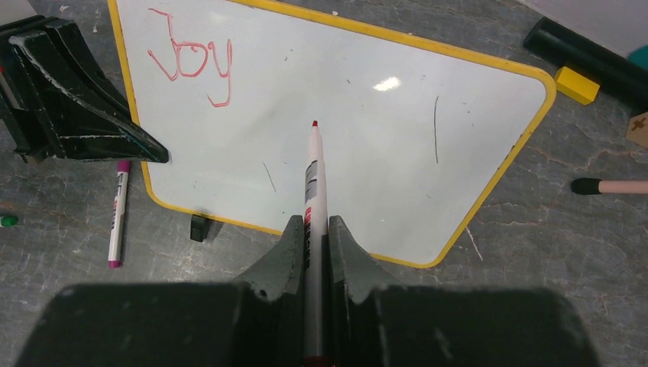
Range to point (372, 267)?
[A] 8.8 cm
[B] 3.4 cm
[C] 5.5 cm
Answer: [A] 8.8 cm
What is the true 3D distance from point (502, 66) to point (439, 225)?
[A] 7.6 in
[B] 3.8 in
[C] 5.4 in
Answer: [C] 5.4 in
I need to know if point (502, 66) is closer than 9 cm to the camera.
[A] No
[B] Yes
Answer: [A] No
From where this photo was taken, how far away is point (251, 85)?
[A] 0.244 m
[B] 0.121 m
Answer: [A] 0.244 m
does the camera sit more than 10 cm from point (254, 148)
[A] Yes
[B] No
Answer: [A] Yes
